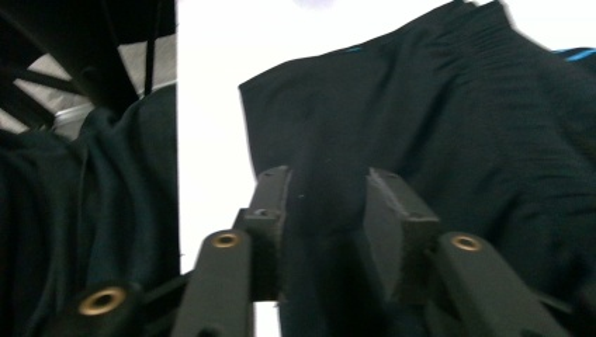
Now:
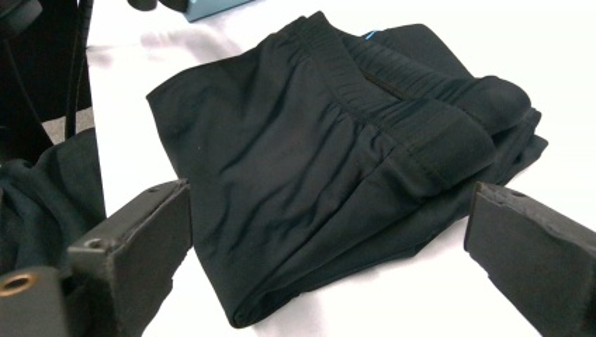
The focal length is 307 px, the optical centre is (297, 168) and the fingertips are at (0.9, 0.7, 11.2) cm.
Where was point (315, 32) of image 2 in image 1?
[487, 39]
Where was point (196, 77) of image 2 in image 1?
[303, 73]
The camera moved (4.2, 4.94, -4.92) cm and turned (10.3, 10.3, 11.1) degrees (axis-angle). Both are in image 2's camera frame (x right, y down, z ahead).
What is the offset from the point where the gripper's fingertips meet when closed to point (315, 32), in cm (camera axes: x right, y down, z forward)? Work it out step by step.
In image 1: (487, 39)
Lens distortion: small
Corrected for the turn = (487, 39) rotated by (-10.3, -10.3, -11.1) degrees = (390, 83)
Shift in x = 390 - 315 = 75 px
Pixels from centre = 390 - 297 = 93 px
Depth = (focal length * move right - pixels from centre * move ahead) / shift = (307 * 4.2 - 93 * (-4.92)) / 75 = (1289.4 - (-457.56)) / 75 = 1746.96 / 75 = 23.3 cm
Right of the camera = (x - centre x) * depth / focal length = (315 - 297) * 23.3 / 307 = 1.4 cm
Down from the camera = (y - centre y) * depth / focal length = (32 - 168) * 23.3 / 307 = -10.3 cm
Offset = (right, down, depth) - fingertips = (1.4, -10.3, 23.3) - (0.9, 0.7, 11.2) = (0.5, -11.0, 12.1) cm
Between the fingers? no
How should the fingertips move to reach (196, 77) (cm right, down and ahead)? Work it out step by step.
In image 1: (303, 73)
Lens distortion: small
Corrected for the turn = (303, 73) rotated by (-10.3, -10.3, -11.1) degrees = (236, 135)
Shift in y = 135 - 77 = 58 px
Pixels from centre = 135 - 168 = -33 px
Depth = (focal length * move down - pixels from centre * move ahead) / shift = (307 * 4.94 - (-33) * (-4.92)) / 58 = (1516.58 - 162.36) / 58 = 1354.22 / 58 = 23.3 cm
Right of the camera = (x - centre x) * depth / focal length = (196 - 297) * 23.3 / 307 = -7.7 cm
Down from the camera = (y - centre y) * depth / focal length = (77 - 168) * 23.3 / 307 = -6.9 cm
Offset = (right, down, depth) - fingertips = (-7.7, -6.9, 23.3) - (0.9, 0.7, 11.2) = (-8.6, -7.6, 12.1) cm
Between the fingers? no
